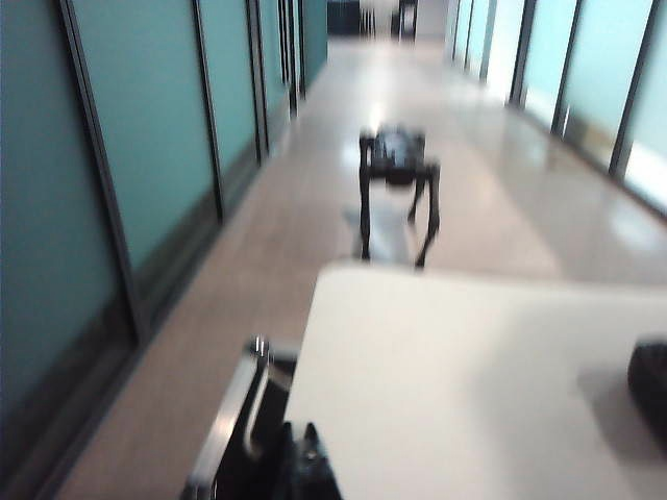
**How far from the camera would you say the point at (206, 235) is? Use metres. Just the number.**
2.15

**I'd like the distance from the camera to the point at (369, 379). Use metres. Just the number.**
0.43

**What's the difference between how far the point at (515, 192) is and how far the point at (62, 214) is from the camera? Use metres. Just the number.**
1.76

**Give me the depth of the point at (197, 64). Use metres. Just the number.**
1.95

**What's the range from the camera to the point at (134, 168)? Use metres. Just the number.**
1.46

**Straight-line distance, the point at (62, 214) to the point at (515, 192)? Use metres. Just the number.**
2.45

